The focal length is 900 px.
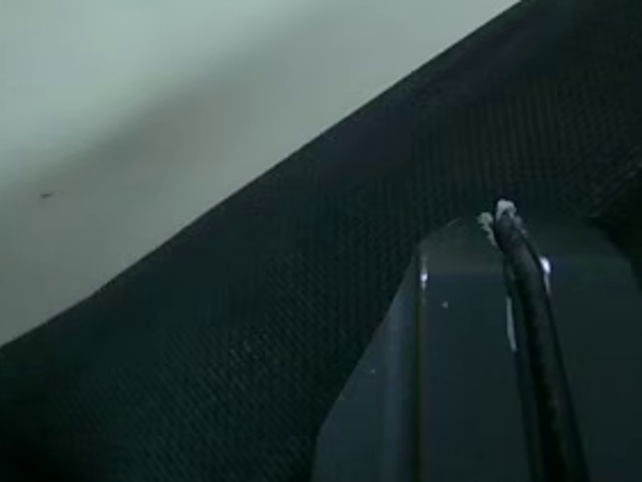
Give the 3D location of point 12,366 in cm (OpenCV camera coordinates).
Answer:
(-3.6, 1.5, 11.1)

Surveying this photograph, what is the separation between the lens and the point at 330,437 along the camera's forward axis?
67mm

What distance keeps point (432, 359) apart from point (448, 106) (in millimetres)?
60

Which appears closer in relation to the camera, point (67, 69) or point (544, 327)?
point (544, 327)

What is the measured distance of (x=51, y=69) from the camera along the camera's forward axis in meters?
0.149

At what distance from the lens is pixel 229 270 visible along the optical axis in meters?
0.114

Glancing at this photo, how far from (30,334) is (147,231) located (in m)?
0.019

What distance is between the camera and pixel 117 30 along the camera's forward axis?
152 mm

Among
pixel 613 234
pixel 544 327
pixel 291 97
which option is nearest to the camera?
pixel 544 327

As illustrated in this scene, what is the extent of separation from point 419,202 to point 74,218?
48mm

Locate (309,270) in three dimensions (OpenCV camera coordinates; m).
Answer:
(-0.001, 0.003, 0.111)

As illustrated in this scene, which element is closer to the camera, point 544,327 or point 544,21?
point 544,327

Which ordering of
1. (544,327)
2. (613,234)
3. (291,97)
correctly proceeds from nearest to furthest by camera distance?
(544,327) < (613,234) < (291,97)

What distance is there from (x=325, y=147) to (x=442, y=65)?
0.020 metres

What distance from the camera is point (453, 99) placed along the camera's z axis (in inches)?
4.70

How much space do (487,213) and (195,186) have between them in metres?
0.042

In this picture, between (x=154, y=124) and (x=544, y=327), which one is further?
(x=154, y=124)

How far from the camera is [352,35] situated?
0.459 feet

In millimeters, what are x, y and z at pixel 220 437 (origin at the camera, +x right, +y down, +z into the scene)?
(-10, 20, 95)

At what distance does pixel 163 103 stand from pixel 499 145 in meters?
0.054

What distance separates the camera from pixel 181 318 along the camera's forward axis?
11.0cm

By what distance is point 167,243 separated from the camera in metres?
0.119

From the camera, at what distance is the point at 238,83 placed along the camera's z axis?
138mm
